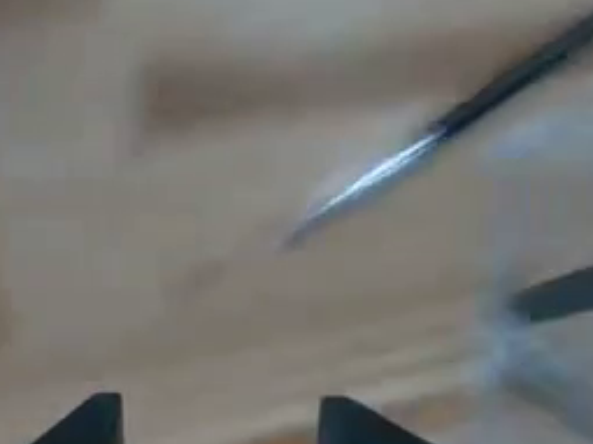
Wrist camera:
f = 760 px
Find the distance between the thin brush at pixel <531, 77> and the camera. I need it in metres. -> About 0.217m
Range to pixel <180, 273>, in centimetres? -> About 19.8cm
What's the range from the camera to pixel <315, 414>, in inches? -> About 9.0in
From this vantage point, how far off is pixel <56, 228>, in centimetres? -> About 18.2cm
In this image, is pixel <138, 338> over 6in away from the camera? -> Yes
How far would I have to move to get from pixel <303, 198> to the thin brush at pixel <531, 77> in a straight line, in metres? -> About 0.068m
